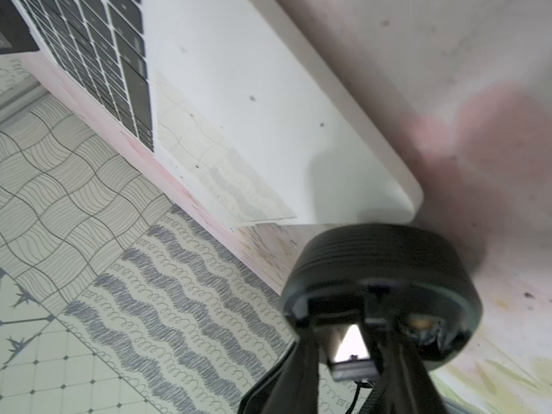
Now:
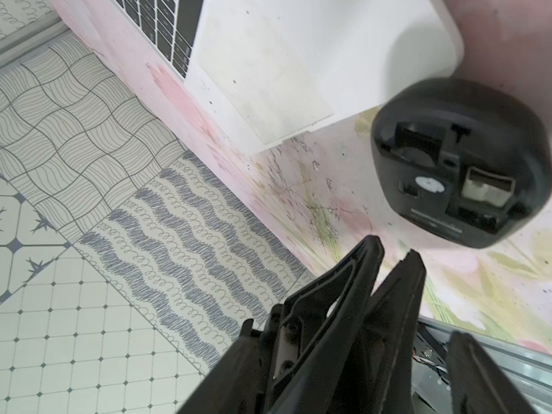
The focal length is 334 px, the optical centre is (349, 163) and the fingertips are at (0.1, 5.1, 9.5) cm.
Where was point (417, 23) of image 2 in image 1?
[361, 161]
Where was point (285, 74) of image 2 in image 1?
[243, 173]
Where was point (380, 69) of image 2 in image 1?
[331, 193]
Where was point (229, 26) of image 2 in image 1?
[179, 124]
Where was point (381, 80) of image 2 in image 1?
[334, 203]
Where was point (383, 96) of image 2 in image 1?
[336, 218]
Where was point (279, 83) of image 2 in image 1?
[239, 178]
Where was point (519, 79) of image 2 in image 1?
[492, 222]
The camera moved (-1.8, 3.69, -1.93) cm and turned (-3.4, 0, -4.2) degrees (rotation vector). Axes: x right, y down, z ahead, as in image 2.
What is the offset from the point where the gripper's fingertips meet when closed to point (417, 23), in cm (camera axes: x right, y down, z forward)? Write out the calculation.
Match in image 1: (361, 161)
Lens distortion: small
Without the rotation = (361, 161) rotated by (3.4, 0, 4.2) degrees = (362, 142)
Shift in y = 142 - 23 = 119 px
Pixels from centre = 142 - 163 = -21 px
Depth = (focal length × move down - pixels from centre × move ahead) / shift = (334 × 3.69 - (-21) × (-1.93)) / 119 = (1232.46 - 40.53) / 119 = 1191.93 / 119 = 10.0 cm
Right of the camera ≈ 2.0 cm
Down from the camera ≈ -3.9 cm
From the fingertips = (right, down, depth) - fingertips = (2.0, -3.9, 10.0) - (0.1, 5.1, 9.5) = (1.9, -9.0, 0.5) cm
Between the fingers? no
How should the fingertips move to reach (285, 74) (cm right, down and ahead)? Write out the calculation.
Match in image 1: (243, 173)
Lens distortion: small, but non-square pixels can throw off triangulation
Depth by eye ≈ 18.4 cm
Right of the camera ≈ -3.5 cm
Down from the camera ≈ -4.6 cm
From the fingertips = (right, down, depth) - fingertips = (-3.5, -4.6, 18.4) - (0.1, 5.1, 9.5) = (-3.6, -9.7, 8.9) cm
Between the fingers? no
